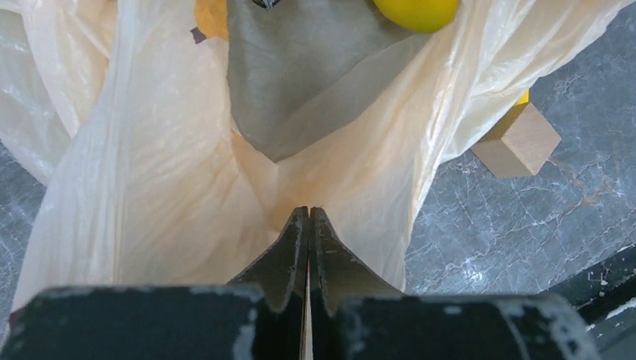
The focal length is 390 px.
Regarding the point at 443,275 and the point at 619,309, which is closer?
the point at 443,275

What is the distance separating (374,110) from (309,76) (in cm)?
4.0

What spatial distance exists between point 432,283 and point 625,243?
0.506ft

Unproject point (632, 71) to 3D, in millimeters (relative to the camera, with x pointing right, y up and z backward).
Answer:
(229, 79, -282)

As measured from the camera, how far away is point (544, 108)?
0.839 feet

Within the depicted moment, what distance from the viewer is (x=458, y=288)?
0.230 metres

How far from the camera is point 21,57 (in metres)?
0.160

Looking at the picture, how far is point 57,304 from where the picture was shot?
0.033m

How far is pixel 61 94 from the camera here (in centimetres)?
14.7

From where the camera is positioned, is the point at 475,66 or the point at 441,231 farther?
the point at 441,231

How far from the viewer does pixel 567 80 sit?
10.35 inches

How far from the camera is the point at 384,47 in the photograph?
8.66 inches

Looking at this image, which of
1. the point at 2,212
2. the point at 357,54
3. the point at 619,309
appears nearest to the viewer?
the point at 2,212

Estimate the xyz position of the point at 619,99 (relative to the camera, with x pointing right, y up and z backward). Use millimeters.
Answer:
(214, 58, -276)

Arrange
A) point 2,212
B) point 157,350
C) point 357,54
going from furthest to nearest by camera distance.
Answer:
point 357,54 > point 2,212 > point 157,350

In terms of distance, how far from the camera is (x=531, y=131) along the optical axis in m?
0.214

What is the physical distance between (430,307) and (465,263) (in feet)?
0.713

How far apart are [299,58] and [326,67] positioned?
1.6 centimetres

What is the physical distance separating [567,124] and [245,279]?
0.261 metres

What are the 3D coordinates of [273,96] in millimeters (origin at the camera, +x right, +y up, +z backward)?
(-23, 44, -204)

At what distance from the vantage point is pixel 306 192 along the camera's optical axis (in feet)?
0.643

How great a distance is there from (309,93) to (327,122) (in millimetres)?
19

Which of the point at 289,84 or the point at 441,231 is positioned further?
the point at 441,231
